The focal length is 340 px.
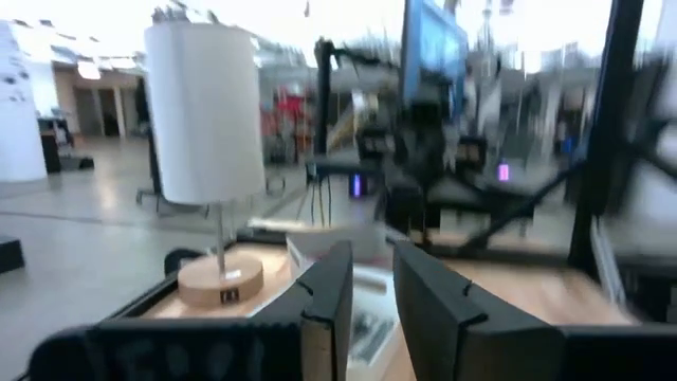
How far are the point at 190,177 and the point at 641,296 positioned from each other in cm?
82.2

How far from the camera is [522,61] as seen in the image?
360.6cm

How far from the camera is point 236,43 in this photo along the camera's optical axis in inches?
18.41

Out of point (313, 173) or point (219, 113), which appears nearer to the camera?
point (219, 113)

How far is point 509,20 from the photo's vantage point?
11.497ft

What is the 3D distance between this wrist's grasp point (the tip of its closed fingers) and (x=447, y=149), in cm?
42.5

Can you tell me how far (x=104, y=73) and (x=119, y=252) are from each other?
3960 mm

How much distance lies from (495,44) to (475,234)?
3.585 m

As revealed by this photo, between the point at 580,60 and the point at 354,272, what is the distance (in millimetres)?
4161

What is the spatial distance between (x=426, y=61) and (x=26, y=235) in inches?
150.65

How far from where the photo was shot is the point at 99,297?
7.060ft

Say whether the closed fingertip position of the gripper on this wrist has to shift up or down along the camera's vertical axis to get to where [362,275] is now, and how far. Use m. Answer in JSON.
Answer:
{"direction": "down", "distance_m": 0.098}

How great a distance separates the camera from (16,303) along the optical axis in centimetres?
209.1

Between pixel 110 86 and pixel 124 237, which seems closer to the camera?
pixel 124 237

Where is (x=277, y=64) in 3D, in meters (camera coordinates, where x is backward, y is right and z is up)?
(-4.747, -0.889, 1.800)

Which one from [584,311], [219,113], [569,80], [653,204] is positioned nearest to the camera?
[219,113]

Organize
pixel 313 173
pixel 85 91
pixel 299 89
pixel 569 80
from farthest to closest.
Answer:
pixel 85 91 → pixel 299 89 → pixel 569 80 → pixel 313 173

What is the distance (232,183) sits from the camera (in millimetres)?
500

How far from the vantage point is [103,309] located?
2030 mm

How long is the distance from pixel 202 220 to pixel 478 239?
3.401 metres

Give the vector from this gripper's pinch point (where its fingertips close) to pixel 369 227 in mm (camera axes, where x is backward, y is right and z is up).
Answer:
(-573, 46, -47)

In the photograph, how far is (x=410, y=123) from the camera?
53.2 cm

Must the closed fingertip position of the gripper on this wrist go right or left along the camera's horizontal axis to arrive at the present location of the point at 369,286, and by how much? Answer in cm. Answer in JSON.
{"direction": "right", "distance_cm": 3.0}

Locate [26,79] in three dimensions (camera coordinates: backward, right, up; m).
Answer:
(-4.466, -4.141, 1.496)

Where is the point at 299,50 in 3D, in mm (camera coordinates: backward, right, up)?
(-4549, -556, 1908)

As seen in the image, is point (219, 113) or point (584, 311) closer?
point (219, 113)

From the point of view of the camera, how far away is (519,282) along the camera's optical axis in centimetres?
62.0
